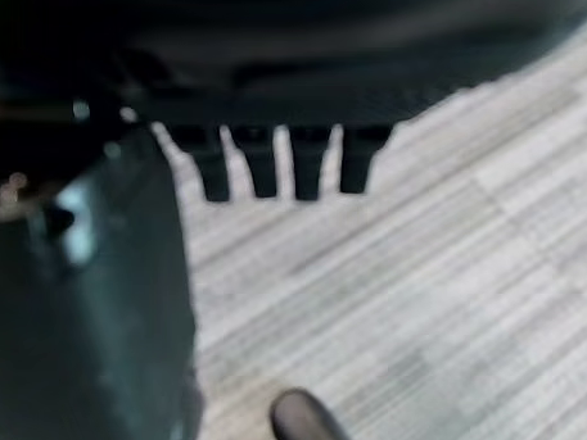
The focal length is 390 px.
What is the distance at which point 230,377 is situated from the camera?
0.492 metres

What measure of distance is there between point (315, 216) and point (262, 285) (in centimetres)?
12.5

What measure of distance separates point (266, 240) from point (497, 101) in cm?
44.8

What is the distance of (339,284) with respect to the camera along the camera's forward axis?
0.529 metres

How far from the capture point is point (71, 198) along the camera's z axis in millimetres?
63

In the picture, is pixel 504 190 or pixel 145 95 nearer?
pixel 145 95

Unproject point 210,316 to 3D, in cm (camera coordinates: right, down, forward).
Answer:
(-11.0, 12.7, 52.0)

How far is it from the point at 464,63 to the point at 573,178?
0.650 m

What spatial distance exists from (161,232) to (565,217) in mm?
631

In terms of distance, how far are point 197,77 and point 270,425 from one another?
1.593 feet

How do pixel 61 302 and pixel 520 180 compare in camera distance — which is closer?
pixel 61 302

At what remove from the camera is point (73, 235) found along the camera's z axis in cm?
6.5

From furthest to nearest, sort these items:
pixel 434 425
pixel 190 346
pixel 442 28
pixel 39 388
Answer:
pixel 434 425 > pixel 190 346 > pixel 39 388 > pixel 442 28

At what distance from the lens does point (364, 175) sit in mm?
137

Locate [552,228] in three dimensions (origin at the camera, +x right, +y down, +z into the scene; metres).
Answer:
(0.373, 0.013, 0.549)

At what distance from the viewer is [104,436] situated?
91 millimetres

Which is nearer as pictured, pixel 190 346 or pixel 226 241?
pixel 190 346

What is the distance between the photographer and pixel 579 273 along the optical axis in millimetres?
525

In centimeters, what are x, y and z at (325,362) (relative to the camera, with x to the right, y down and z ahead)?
(4.0, 18.0, 49.6)

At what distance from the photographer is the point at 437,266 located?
0.534 m

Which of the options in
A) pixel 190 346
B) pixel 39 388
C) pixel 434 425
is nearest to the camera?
pixel 39 388

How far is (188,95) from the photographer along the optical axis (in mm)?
70

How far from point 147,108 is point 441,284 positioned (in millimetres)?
519
